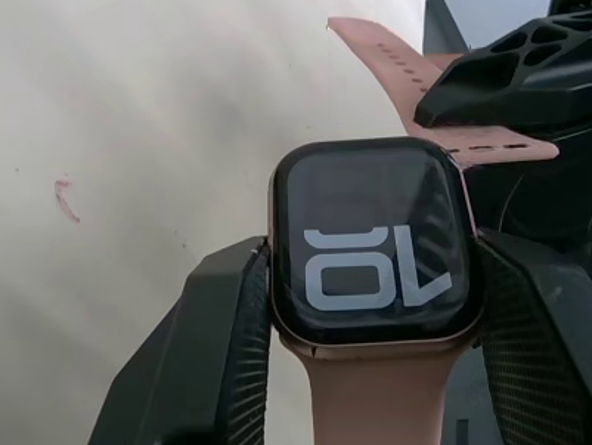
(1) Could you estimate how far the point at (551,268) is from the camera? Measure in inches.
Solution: About 3.0 in.
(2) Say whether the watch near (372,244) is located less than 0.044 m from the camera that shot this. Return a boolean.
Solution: False
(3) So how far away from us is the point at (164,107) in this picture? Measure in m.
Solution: About 0.183 m.
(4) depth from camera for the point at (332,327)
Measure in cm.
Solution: Close to 8.9 cm.
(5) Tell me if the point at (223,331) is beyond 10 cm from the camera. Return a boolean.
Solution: False
